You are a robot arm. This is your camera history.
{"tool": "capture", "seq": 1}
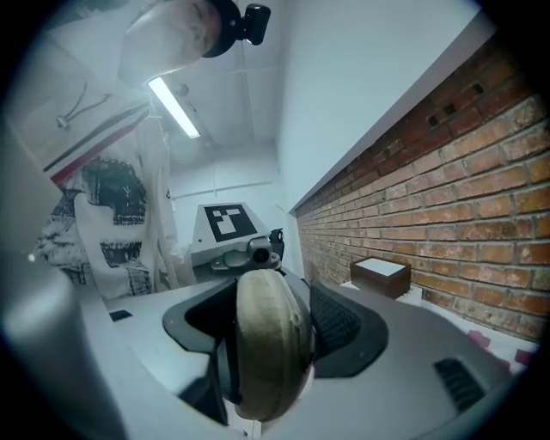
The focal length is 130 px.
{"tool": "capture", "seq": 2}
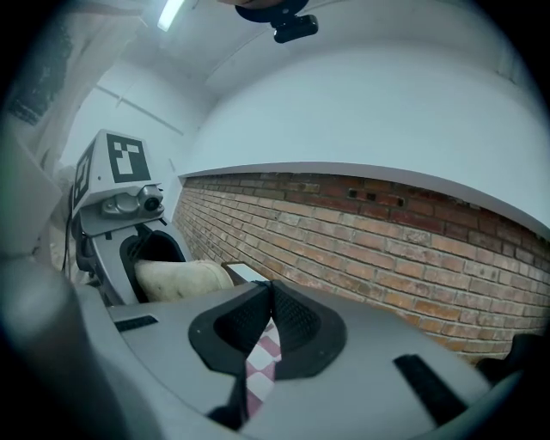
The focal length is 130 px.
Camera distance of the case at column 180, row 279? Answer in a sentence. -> From where the picture was taken, the case at column 180, row 279 is about 0.07 metres away.
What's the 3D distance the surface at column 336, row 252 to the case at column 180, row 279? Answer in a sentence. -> The distance from the surface at column 336, row 252 to the case at column 180, row 279 is 0.52 metres.
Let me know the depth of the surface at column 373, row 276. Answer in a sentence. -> The estimated depth of the surface at column 373, row 276 from the camera is 0.38 metres.
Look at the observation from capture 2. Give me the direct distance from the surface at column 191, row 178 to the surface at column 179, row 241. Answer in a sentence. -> Between the surface at column 191, row 178 and the surface at column 179, row 241, the distance is 2.00 metres.
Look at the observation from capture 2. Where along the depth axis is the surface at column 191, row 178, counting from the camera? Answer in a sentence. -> By my estimate, the surface at column 191, row 178 is 1.68 metres from the camera.
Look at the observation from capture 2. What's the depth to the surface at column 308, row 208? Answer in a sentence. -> The surface at column 308, row 208 appears at a camera distance of 0.59 metres.
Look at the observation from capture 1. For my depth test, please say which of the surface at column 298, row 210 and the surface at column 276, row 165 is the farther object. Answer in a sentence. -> Depth comparison of the surface at column 298, row 210 and the surface at column 276, row 165: the farther is the surface at column 276, row 165.
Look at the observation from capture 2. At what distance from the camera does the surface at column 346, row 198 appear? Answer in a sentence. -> The distance from the camera to the surface at column 346, row 198 comes out to 0.51 metres.
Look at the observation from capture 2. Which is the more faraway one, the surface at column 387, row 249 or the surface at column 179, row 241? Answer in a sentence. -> Of the surface at column 387, row 249 and the surface at column 179, row 241, the camera is farther from the surface at column 387, row 249.
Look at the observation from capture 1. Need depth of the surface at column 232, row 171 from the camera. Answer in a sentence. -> Looking through the camera, the surface at column 232, row 171 is about 2.58 metres away.
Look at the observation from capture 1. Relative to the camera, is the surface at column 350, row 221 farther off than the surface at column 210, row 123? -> Nope
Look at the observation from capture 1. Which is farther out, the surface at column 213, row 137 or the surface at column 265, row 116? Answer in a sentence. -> Checking the surface at column 213, row 137 against the surface at column 265, row 116, the farther from the camera turns out to be the surface at column 213, row 137.
